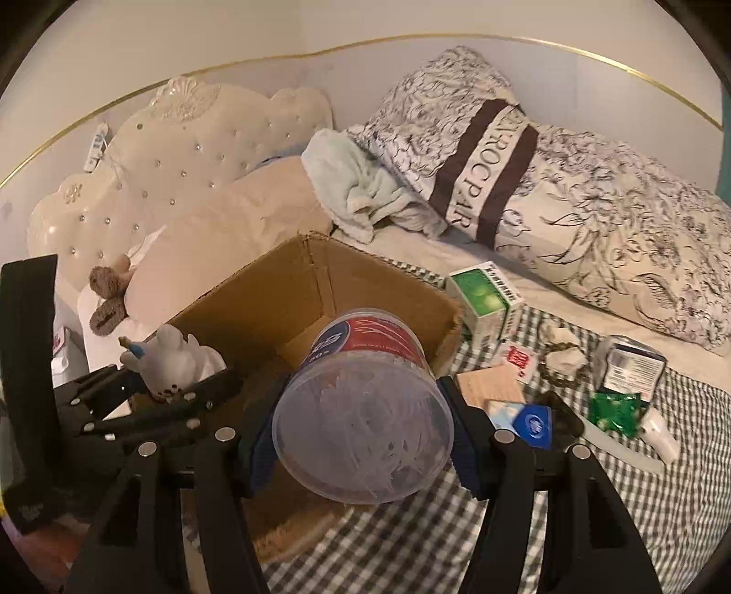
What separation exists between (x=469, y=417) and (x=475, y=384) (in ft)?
0.785

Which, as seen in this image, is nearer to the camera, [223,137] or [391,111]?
[391,111]

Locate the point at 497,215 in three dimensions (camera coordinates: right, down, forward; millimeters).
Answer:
(214, -148, 404)

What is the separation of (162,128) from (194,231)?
29.00 inches

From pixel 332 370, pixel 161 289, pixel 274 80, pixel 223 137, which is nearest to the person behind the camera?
pixel 332 370

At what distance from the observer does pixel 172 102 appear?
686mm

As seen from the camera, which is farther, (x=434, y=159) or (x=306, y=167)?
(x=306, y=167)

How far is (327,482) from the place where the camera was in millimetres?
90

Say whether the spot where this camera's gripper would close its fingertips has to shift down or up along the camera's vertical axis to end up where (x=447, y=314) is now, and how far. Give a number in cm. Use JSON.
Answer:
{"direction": "up", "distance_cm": 3.0}

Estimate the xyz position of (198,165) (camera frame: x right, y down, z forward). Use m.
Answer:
(-0.669, -0.567, 0.883)

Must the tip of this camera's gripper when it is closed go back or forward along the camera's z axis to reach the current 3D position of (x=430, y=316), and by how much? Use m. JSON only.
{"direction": "forward", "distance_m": 0.140}

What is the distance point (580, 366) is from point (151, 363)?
0.451m

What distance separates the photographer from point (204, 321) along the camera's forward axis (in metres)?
0.271

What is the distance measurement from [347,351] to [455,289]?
1.028 feet

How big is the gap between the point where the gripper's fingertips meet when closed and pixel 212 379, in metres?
0.090

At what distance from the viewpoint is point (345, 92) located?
1.188 metres

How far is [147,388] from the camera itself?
0.139 meters

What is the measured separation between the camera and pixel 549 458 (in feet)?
0.213

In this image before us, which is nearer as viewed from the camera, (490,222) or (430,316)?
(430,316)

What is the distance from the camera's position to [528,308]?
1.341ft

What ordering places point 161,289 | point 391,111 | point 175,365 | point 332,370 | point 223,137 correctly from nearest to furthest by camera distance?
point 332,370 < point 175,365 < point 161,289 < point 391,111 < point 223,137

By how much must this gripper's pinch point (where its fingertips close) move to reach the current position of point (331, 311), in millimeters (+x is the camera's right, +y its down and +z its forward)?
(-52, -29, 287)

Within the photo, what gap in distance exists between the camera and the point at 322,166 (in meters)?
0.572

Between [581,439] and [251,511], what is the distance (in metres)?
0.395

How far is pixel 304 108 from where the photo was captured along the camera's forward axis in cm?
117.7

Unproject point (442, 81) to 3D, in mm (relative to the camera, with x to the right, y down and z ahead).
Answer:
(200, -588, 541)

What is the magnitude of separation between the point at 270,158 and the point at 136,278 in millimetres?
882
